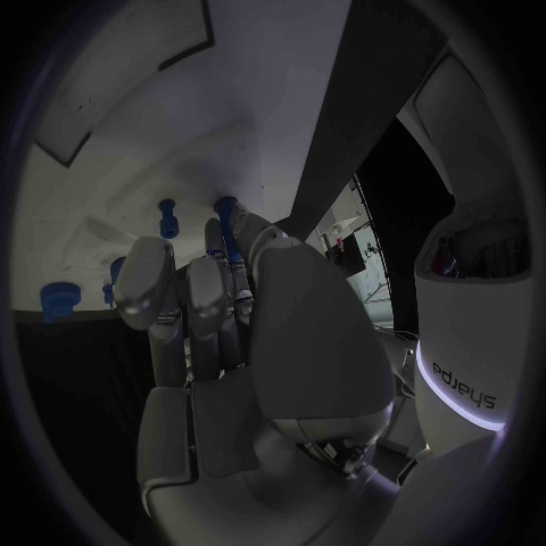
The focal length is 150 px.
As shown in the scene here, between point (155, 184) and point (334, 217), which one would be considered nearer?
point (155, 184)

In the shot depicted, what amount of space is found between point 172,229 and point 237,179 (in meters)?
0.056

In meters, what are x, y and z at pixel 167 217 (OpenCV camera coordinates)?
(-0.068, -0.030, 0.089)

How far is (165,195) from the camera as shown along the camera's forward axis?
0.281 ft

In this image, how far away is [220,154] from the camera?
8.1 centimetres

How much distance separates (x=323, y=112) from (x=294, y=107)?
2.6 cm

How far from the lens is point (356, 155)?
5.63 inches

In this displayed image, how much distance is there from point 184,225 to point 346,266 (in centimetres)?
174.4

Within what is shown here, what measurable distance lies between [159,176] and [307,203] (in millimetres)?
198

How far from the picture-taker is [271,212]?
193mm

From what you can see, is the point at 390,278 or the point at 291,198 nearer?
the point at 291,198

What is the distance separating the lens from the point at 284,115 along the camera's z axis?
0.240 ft

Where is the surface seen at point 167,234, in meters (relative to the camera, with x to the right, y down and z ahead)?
(-0.069, -0.021, 0.091)

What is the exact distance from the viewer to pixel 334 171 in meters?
0.162

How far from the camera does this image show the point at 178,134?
56mm

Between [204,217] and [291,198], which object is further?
[291,198]

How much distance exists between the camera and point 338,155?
0.133 m
